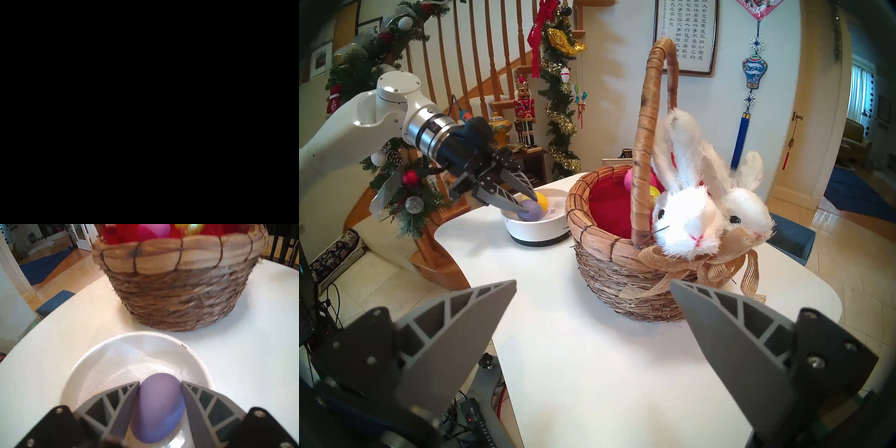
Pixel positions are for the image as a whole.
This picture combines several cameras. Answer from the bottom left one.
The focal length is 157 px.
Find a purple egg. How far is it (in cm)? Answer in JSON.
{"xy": [158, 406], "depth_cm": 11.4}
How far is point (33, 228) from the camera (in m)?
3.547
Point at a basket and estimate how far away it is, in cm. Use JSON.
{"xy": [180, 288], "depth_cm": 16.3}
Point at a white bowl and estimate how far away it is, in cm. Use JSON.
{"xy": [88, 370], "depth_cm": 16.2}
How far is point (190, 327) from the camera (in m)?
0.219
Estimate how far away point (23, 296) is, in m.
1.959
